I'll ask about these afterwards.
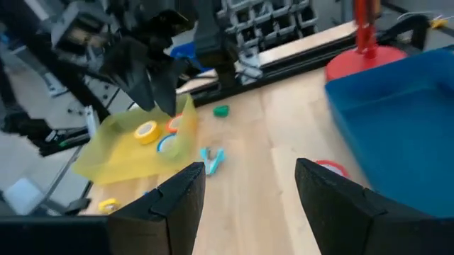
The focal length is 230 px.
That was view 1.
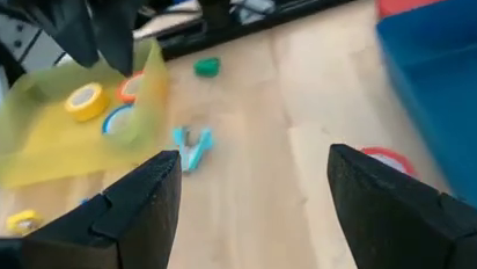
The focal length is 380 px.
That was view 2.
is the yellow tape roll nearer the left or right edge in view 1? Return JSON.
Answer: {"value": "left"}
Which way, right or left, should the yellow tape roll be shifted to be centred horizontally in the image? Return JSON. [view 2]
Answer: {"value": "right"}
